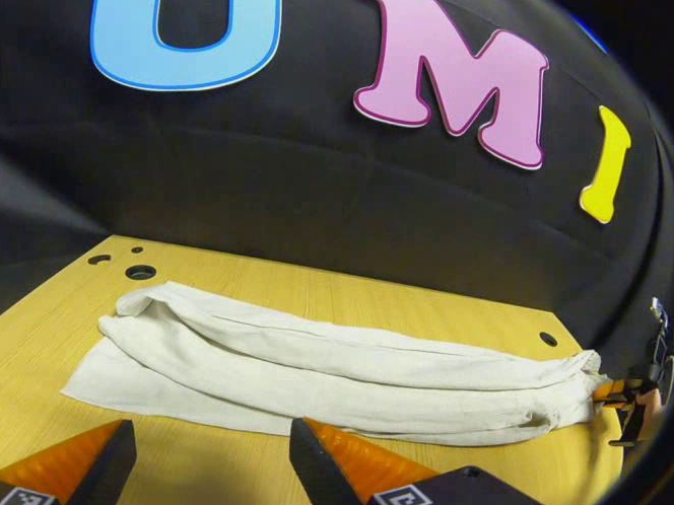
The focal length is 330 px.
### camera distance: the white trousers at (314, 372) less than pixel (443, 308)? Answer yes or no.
Yes.

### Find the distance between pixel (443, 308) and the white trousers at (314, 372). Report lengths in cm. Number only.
35.8

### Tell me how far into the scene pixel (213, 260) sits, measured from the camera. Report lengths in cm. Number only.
60.0

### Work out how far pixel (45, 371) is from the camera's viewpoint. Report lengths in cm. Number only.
22.7

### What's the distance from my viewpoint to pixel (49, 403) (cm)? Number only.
19.5

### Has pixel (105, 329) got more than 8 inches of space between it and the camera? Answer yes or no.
Yes.

